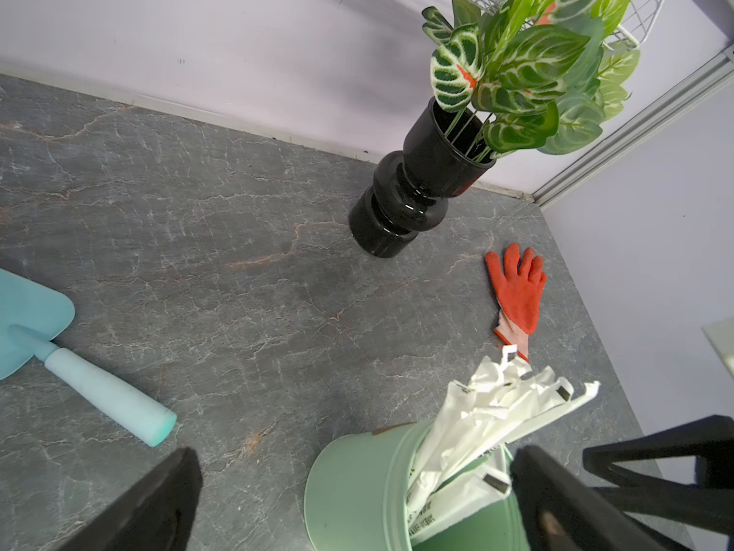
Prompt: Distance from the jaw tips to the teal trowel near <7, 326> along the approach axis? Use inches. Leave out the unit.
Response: 5.6

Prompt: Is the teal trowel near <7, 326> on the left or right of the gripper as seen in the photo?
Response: left

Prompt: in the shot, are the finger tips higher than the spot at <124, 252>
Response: no

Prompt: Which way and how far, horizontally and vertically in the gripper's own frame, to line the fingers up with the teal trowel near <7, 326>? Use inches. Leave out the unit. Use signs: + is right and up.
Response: [-10.2, -2.0]

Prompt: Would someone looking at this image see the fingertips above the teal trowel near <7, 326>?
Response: no

